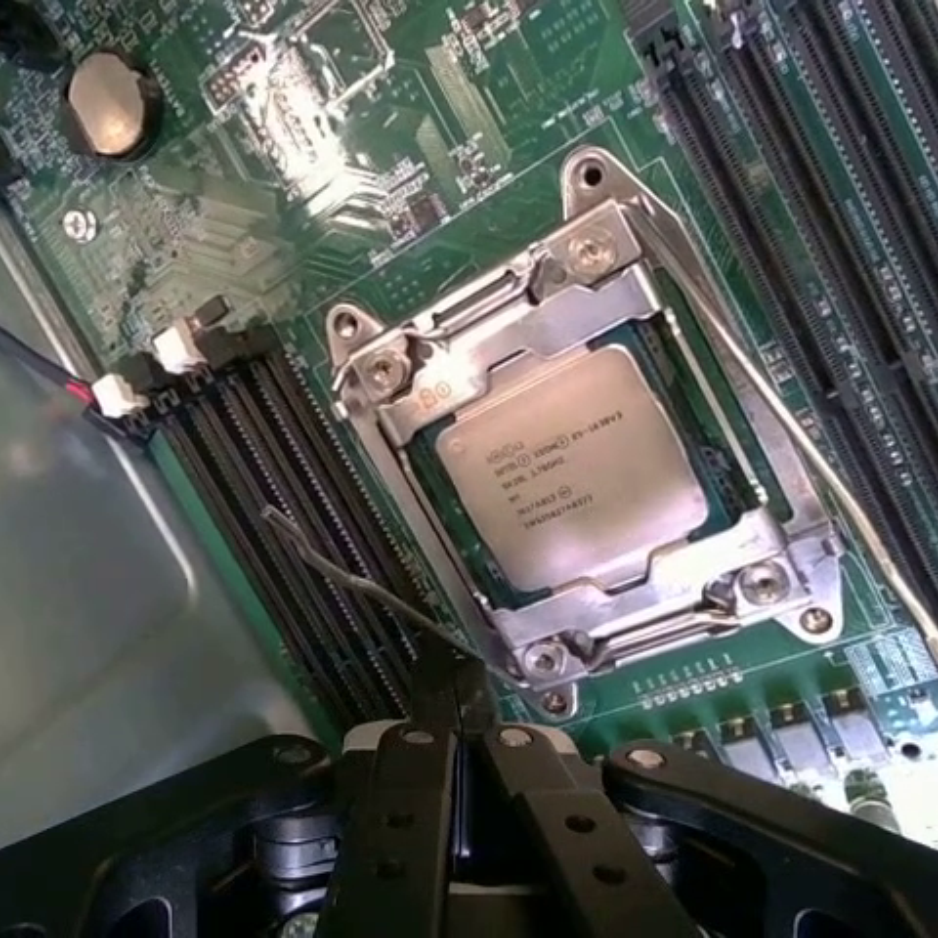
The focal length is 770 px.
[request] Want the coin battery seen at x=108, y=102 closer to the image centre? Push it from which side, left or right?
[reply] left
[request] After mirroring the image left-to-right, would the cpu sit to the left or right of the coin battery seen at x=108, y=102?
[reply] left
